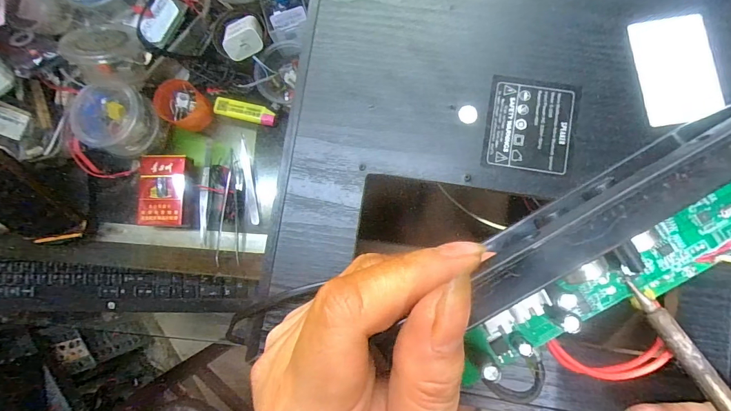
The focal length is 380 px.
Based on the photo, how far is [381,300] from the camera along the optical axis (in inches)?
4.32

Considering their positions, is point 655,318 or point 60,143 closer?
point 655,318

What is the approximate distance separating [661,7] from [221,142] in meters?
0.457

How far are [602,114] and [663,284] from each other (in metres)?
0.094

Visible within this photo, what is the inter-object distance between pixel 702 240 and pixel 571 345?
0.080 metres

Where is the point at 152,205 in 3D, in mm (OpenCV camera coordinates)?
(-257, 0, 463)

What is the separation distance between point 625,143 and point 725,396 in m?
0.123

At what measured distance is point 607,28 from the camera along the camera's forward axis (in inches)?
8.58

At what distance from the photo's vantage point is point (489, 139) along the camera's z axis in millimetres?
215

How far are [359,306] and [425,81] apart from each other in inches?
6.12

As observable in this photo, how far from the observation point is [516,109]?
8.49 inches

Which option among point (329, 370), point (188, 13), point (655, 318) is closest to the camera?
point (329, 370)

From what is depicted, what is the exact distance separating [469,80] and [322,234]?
0.122 m

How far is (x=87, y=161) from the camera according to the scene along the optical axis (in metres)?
0.472

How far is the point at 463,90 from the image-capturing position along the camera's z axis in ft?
0.718

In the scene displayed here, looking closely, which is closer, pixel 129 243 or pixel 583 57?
pixel 583 57

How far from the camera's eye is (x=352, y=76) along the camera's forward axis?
22.3cm

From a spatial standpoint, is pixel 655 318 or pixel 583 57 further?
pixel 583 57

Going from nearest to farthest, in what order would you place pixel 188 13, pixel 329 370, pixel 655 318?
pixel 329 370 → pixel 655 318 → pixel 188 13

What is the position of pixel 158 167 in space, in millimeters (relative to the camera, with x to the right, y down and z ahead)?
(-255, -46, 471)

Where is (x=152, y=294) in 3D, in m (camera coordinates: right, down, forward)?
(-0.358, 0.149, 0.643)

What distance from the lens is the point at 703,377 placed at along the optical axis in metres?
0.139

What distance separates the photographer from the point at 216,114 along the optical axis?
0.500 m
